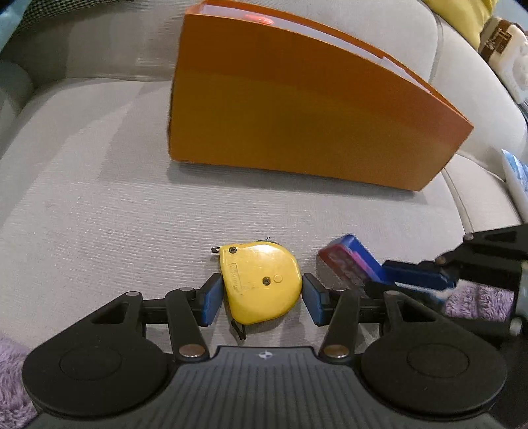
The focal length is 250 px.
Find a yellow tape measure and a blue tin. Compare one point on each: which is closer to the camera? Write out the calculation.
Yellow tape measure: pixel (260, 283), depth ≈ 13.7 cm
Blue tin: pixel (346, 264), depth ≈ 16.4 cm
Compare the depths: 13.7 < 16.4
Closer: yellow tape measure
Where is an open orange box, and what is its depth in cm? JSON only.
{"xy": [297, 109], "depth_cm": 16.5}
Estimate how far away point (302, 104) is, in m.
0.162
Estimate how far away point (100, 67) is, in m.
0.251
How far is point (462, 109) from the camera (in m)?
0.402
